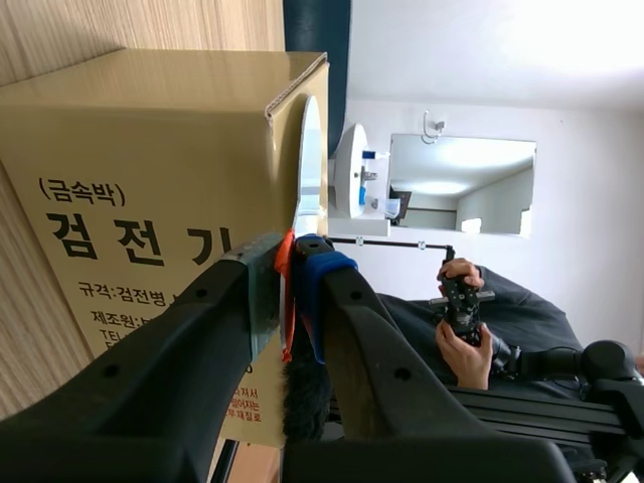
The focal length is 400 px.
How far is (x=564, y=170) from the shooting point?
8.246 feet

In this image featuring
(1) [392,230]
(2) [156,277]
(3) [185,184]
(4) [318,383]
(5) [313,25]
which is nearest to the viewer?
(3) [185,184]

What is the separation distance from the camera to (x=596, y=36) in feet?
5.733

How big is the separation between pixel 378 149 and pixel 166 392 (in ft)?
8.920

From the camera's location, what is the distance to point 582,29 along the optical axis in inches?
67.26

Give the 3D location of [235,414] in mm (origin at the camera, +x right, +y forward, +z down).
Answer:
(-46, 194, 87)

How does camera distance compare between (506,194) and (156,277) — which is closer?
(156,277)

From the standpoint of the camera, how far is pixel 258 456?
1.755ft

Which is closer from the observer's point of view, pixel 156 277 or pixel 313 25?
pixel 156 277

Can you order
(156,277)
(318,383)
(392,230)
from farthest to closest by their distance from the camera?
(392,230) → (318,383) → (156,277)

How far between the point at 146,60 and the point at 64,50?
3.1cm

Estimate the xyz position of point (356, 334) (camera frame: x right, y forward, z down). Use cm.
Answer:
(0.5, 7.1, 1.7)

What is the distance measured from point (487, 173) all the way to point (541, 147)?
0.382 metres

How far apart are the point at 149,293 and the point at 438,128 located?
2.690 metres

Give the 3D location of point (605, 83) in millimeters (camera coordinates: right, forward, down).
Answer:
(1521, 2132, -858)

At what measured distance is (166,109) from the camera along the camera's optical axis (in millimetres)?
115

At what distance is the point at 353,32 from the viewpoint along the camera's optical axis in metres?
1.922

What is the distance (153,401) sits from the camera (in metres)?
0.062

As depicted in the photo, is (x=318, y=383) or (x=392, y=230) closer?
(x=318, y=383)

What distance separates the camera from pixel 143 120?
118mm

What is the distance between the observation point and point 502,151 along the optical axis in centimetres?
261.5

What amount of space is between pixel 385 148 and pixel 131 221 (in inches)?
104.16

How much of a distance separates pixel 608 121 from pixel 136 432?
3.110 meters
